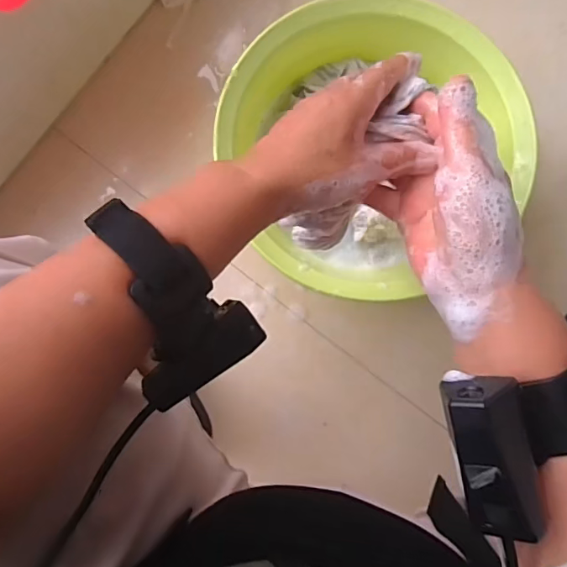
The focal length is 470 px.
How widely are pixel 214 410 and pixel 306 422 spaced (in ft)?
0.39

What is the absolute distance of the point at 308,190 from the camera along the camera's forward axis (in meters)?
0.26

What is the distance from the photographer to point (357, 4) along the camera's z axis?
503 millimetres

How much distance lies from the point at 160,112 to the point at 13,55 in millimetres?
205

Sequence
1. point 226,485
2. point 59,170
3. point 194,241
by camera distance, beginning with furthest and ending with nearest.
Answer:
point 59,170, point 226,485, point 194,241

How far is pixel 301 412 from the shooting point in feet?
2.12

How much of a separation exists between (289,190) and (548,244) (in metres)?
0.54

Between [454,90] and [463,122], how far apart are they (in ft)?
0.07

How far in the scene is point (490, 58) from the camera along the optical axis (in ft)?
1.70

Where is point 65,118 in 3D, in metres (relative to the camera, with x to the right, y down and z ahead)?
(-0.309, -0.234, 0.627)

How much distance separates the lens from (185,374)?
0.26 meters

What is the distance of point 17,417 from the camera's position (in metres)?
0.19

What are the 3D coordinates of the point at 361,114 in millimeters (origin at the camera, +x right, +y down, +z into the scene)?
(47, -102, 275)

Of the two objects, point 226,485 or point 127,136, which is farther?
point 127,136

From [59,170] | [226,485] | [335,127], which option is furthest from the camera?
[59,170]

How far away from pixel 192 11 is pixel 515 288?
24.08 inches

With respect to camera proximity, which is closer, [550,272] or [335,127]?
[335,127]

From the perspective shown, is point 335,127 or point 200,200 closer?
point 200,200

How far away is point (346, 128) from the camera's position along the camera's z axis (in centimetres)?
26.9

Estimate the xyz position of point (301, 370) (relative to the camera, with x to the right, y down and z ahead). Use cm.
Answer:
(2.2, 11.0, 64.7)

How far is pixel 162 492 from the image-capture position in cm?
31.4

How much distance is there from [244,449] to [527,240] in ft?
1.56

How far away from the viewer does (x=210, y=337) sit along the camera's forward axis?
0.26 meters
